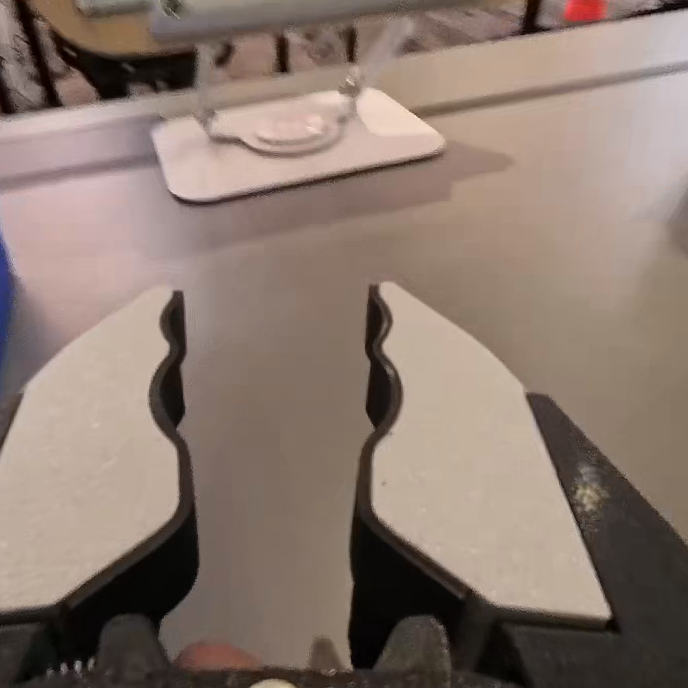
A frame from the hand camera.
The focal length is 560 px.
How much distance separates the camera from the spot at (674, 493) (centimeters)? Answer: 22.8 centimeters
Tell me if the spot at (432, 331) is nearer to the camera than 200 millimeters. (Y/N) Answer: Y
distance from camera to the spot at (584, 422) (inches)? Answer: 10.0 inches
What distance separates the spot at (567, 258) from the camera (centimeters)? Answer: 34.3 centimeters
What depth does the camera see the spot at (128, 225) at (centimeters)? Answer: 37.8 centimeters
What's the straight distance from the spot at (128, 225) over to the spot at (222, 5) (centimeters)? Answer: 15.7 centimeters
